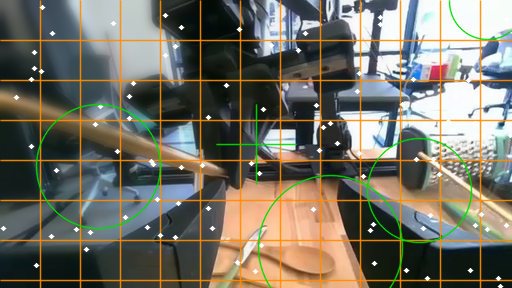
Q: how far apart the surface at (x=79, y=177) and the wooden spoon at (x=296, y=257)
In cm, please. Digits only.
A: 289.7
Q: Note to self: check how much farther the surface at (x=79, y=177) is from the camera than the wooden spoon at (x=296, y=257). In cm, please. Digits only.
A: 215.9
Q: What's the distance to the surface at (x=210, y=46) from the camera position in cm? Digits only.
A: 19.4
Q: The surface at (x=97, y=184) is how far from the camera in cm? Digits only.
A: 223.1
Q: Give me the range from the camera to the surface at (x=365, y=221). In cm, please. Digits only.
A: 8.4
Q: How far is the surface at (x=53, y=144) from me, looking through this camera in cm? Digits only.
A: 183.4
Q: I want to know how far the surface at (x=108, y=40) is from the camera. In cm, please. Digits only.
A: 341.1
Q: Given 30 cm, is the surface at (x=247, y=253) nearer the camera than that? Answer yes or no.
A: No
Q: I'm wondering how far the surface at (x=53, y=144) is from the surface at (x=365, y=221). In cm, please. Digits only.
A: 231.7
